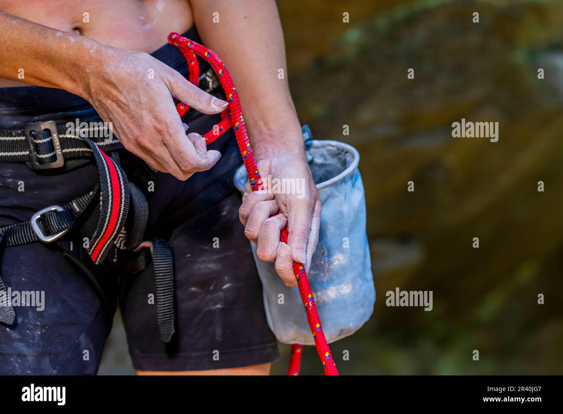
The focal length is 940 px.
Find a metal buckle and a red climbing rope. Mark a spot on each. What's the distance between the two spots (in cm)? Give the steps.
Metal buckle: pixel (55, 144), depth ≈ 92.8 cm
Red climbing rope: pixel (258, 185), depth ≈ 90.3 cm
Offset in the image plane ≈ 20.6 cm
Depth offset = 92.8 − 90.3 = 2.5 cm
Distance = √(offset in the image plane² + depth offset²) = √(20.6² + 2.5²) = 20.8 cm
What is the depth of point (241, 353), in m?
1.00
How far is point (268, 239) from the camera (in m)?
0.85
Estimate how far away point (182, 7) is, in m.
1.01
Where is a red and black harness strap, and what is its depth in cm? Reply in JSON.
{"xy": [108, 204], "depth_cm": 90.6}
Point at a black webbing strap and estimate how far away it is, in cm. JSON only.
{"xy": [163, 286], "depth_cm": 98.4}
